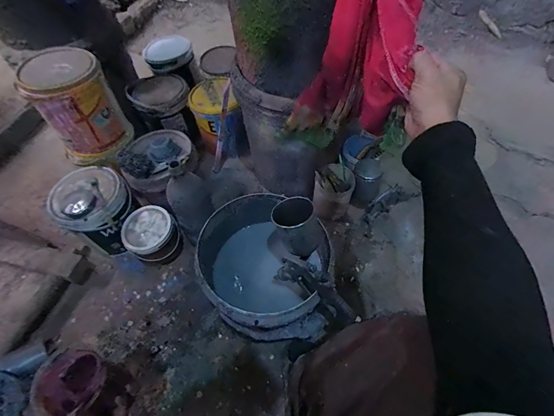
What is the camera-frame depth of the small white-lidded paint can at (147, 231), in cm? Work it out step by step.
Edge pixels: (120, 235), (181, 235)
Physical size across the view: about 16.4 cm
Size in the image = 181 - 120 = 61 px
Focal length: about 310 px
Depth = focal length * physical size / size in the image = 310 * 16.4 / 61 = 83.3 cm
